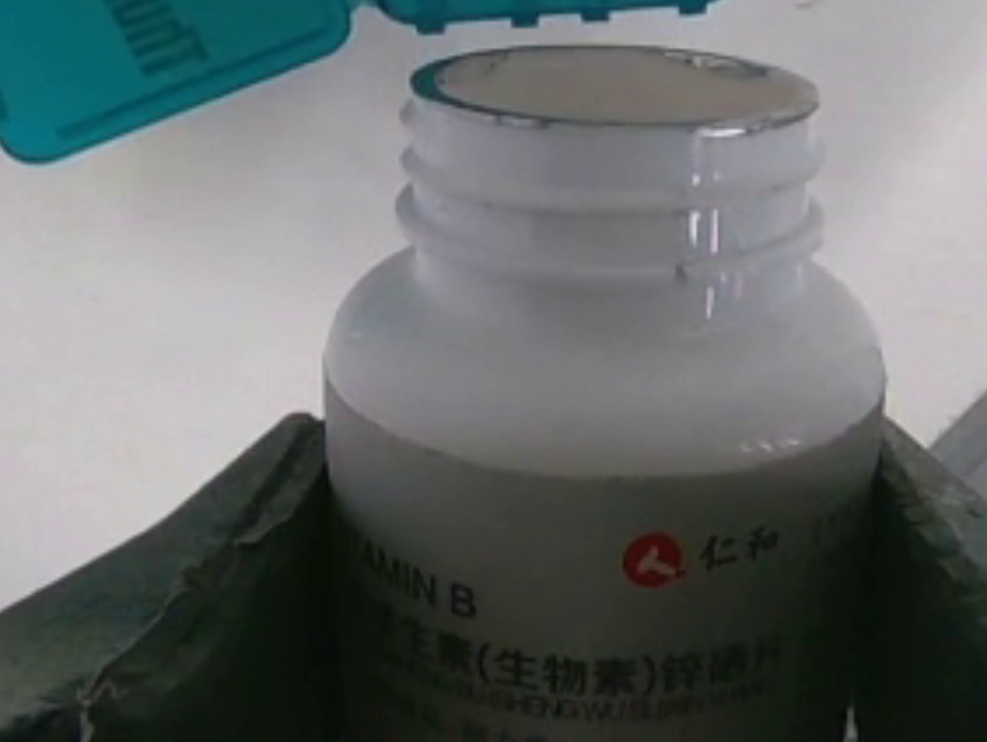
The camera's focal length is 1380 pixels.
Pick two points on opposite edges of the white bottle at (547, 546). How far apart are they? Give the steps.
Real size: about 4.5 cm
Edge pixels: (341, 529), (860, 572)
Size in the image = sqrt((860 - 341)^2 + (572 - 529)^2) = 521 px
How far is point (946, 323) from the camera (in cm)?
23.3
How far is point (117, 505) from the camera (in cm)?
28.8
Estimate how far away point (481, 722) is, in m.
0.11
